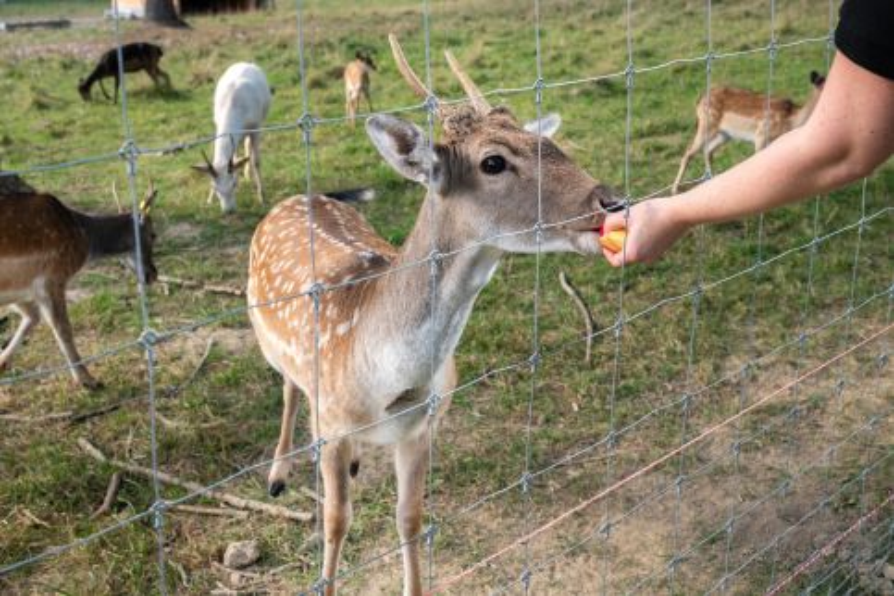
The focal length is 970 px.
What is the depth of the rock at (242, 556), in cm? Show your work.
Edge pixels: (223, 555), (260, 554)
Actual size ≈ 11.9 cm
Apparent size = √((260 − 223)² + (555 − 554)²) = 37 px
Distance = focal length × actual size / apparent size = 970 × 11.9 / 37 = 312.0 cm
